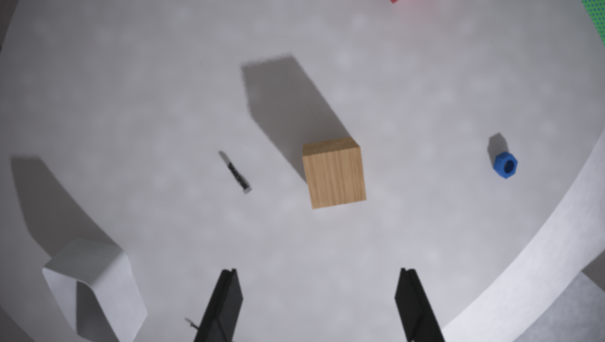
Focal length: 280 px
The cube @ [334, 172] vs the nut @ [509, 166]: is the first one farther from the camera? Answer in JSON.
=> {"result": false}
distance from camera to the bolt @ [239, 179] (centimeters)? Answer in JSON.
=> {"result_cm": 26.0}
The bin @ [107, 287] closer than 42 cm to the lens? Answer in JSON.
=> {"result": true}
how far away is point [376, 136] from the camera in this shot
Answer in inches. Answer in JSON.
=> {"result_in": 9.9}
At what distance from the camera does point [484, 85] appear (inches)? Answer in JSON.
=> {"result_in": 9.2}
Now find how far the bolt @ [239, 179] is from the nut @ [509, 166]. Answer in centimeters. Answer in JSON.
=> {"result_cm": 29.6}
